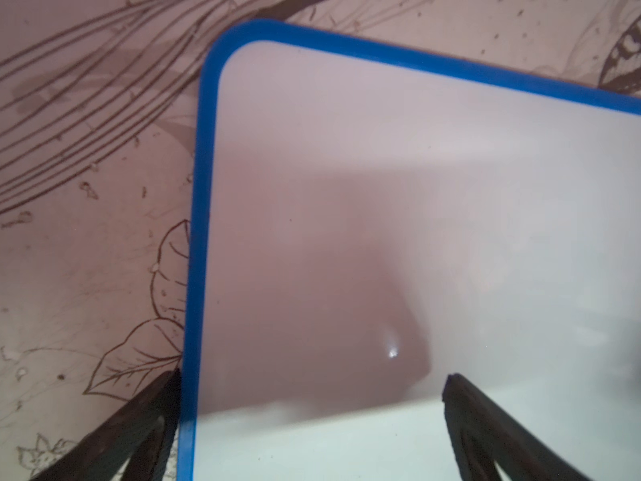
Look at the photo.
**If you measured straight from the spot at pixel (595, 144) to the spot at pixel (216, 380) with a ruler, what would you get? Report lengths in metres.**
0.164 metres.

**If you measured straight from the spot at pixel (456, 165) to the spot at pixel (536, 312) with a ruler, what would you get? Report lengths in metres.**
0.067 metres.

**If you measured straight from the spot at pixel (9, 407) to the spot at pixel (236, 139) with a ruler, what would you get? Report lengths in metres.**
0.107 metres.

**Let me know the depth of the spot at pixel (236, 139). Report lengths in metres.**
0.085 metres.

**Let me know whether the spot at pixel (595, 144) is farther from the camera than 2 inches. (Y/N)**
Y.

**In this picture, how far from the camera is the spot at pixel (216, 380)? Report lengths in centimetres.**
9.4 centimetres.

